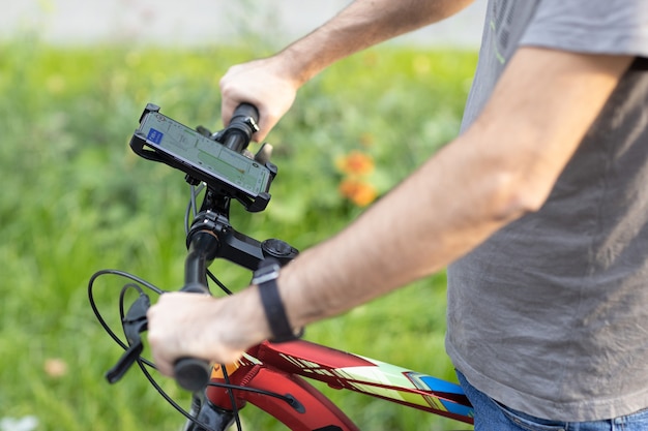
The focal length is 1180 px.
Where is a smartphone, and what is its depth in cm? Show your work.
Pixel: (203, 158)
Opposite edges: (140, 126), (269, 194)
Size in pixels = √((269 - 140)² + (194 - 126)²) = 146 px
Actual size ≈ 15.6 cm
Depth = focal length · actual size / size in pixels = 1180 · 15.6 / 146 = 126.1 cm
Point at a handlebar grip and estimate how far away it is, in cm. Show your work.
Pixel: (193, 366)
Opposite edges: (192, 391), (195, 282)
Size in pixels = √((195 - 192)² + (391 - 282)²) = 109 px
Actual size ≈ 9.6 cm
Depth = focal length · actual size / size in pixels = 1180 · 9.6 / 109 = 103.9 cm
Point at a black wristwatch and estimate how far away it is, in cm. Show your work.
Pixel: (273, 301)
Opposite edges: (262, 260), (284, 341)
Size in pixels = √((284 - 262)² + (341 - 260)²) = 84 px
Actual size ≈ 7.3 cm
Depth = focal length · actual size / size in pixels = 1180 · 7.3 / 84 = 102.5 cm
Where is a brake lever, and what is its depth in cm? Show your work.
Pixel: (133, 337)
Opposite edges: (116, 381), (145, 295)
Size in pixels = √((145 - 116)² + (381 - 295)²) = 91 px
Actual size ≈ 8.8 cm
Depth = focal length · actual size / size in pixels = 1180 · 8.8 / 91 = 114.1 cm
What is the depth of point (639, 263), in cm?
117.7
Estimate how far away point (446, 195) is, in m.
0.982
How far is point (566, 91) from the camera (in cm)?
95.8
